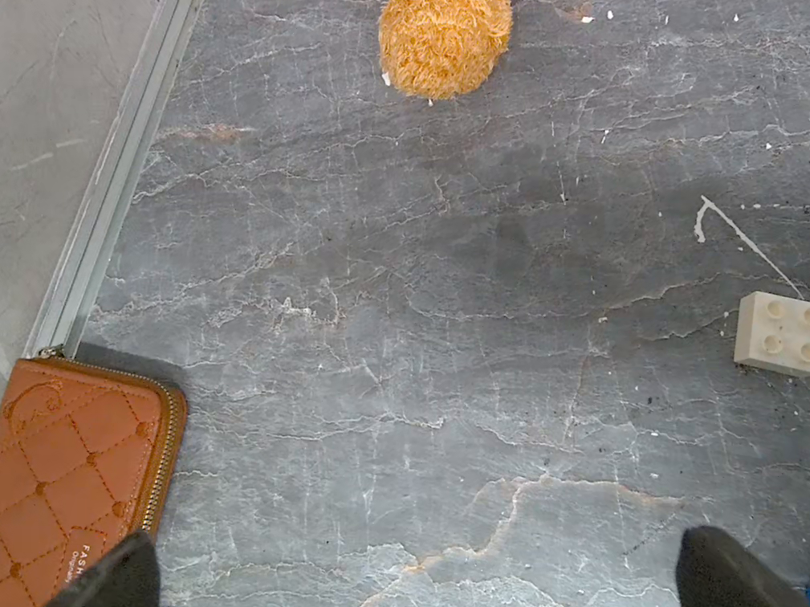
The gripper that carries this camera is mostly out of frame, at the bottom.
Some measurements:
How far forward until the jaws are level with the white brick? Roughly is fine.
157 millimetres
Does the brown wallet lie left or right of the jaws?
Left
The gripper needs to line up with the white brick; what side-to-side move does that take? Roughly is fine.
Right 172 millimetres
